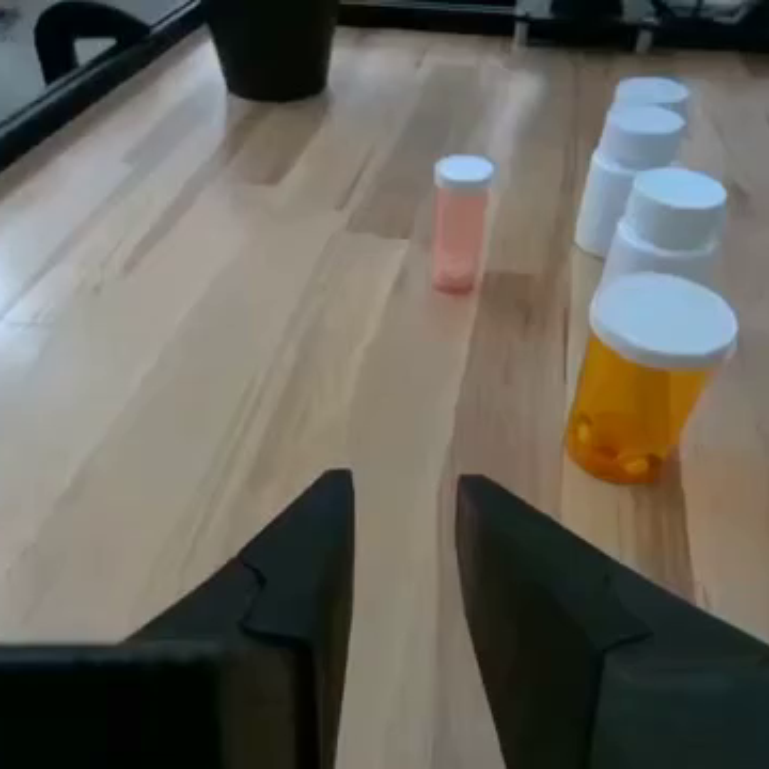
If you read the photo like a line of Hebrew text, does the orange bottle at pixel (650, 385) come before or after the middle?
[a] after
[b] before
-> [b]
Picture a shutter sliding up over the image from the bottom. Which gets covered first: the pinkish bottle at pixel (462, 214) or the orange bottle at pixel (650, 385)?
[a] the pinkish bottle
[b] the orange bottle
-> [b]
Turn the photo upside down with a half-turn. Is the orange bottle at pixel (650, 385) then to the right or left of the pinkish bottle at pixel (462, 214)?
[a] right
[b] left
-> [b]
